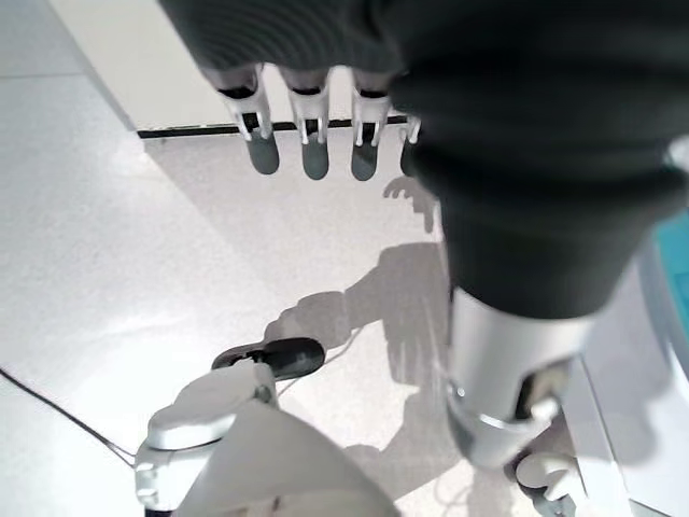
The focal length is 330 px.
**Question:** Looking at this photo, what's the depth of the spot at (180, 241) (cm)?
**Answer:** 56.6 centimetres

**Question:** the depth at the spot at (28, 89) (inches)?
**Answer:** 23.6 inches

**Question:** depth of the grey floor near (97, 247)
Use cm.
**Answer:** 54.8 centimetres

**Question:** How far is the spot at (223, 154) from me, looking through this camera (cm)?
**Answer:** 60.8 centimetres

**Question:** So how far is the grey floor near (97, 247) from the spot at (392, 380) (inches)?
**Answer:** 21.2 inches

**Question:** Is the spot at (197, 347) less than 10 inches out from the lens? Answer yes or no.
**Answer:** no

